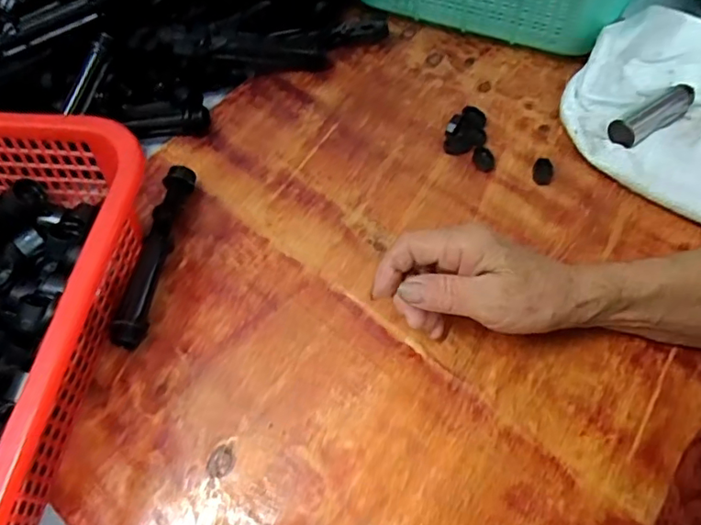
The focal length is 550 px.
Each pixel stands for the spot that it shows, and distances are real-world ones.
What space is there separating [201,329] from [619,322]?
0.277 meters

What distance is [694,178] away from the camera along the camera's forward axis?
0.415 meters

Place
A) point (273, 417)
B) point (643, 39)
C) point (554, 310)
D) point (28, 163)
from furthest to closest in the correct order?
point (643, 39)
point (28, 163)
point (273, 417)
point (554, 310)

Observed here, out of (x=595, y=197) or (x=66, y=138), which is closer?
(x=66, y=138)

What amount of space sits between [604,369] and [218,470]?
0.838ft

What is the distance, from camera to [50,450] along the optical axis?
318mm

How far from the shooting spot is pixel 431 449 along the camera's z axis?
34.0 cm

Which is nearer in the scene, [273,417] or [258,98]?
[273,417]

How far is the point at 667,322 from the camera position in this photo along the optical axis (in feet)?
1.122

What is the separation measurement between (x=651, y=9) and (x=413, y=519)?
0.440m

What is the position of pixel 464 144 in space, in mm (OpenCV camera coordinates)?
(95, -98, 454)

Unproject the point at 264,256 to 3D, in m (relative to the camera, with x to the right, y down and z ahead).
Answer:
(-0.065, -0.004, 0.413)

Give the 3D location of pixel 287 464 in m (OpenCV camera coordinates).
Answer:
(-0.039, 0.126, 0.340)

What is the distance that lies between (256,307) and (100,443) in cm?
13.1

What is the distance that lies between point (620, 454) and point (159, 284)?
329 mm

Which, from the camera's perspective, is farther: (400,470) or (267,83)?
(267,83)

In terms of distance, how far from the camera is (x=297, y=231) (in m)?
0.421

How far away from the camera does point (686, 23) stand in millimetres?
467

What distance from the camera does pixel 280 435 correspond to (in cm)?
34.9

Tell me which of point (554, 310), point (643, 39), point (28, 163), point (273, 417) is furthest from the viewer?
point (643, 39)

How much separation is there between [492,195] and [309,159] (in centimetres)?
15.1

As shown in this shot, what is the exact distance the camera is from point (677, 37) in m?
0.467

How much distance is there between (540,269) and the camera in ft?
1.053
